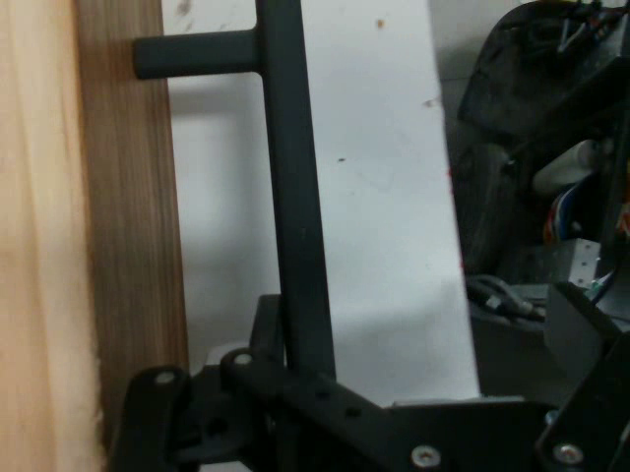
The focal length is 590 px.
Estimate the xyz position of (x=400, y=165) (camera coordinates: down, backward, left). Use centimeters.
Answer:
(-3.0, -25.3, -3.6)

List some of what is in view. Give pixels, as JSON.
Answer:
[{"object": "handle", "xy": [291, 197]}]

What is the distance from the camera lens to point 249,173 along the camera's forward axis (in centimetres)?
25.5

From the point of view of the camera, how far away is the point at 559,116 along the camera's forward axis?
0.630 m

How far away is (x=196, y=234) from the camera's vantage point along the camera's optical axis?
0.830 feet

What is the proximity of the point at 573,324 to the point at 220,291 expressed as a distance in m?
0.140

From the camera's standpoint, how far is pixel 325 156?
0.254 meters

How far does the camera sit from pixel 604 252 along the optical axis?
20.82 inches

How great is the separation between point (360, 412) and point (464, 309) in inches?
5.82

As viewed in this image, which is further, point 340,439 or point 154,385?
point 154,385

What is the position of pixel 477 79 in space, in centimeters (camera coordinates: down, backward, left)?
(-17.3, -66.0, -17.9)

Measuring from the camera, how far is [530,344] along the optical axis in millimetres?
648

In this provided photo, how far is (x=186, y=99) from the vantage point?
0.847 ft

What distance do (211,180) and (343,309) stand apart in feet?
0.258

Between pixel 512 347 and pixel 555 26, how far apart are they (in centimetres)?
35.1

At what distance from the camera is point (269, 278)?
0.250m

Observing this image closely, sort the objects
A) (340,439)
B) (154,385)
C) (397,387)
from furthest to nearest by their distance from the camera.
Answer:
(397,387) → (154,385) → (340,439)

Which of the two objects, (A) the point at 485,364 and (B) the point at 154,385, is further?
(A) the point at 485,364
